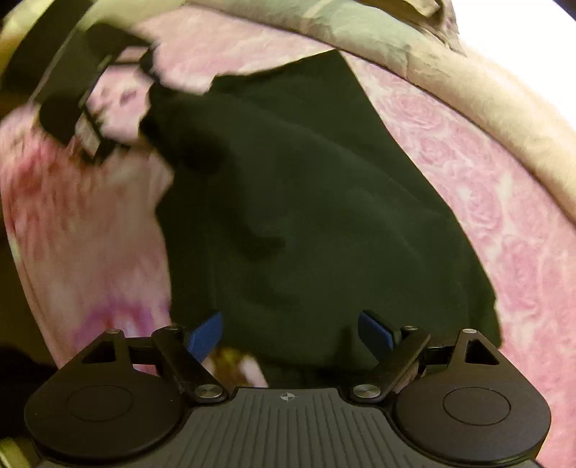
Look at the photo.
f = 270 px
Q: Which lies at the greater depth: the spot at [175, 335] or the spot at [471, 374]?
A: the spot at [175, 335]
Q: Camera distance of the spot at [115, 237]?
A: roughly 22.0 cm
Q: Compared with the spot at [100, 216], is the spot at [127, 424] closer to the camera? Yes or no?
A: yes
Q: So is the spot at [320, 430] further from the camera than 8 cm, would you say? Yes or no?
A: no
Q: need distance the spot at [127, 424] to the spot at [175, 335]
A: roughly 4.7 cm
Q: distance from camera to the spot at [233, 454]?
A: roughly 3.9 cm
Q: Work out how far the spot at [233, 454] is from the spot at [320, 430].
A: roughly 1.9 cm
